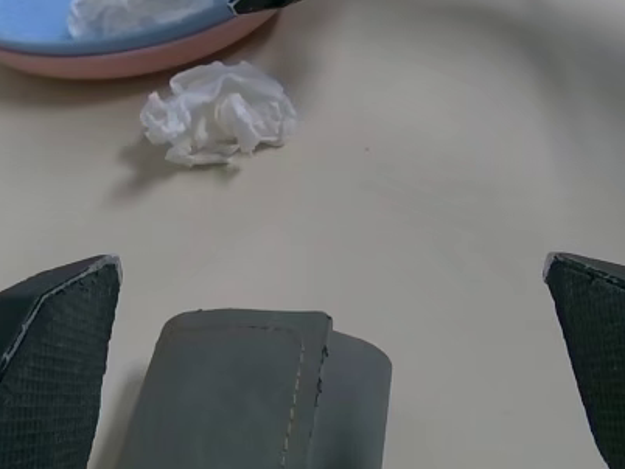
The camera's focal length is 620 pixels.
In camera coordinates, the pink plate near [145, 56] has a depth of 255 millimeters.
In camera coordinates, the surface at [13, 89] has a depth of 284 millimeters.
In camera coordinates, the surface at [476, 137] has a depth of 244 millimeters.
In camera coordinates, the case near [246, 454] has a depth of 139 millimeters.
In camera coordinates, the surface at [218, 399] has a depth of 148 millimeters.
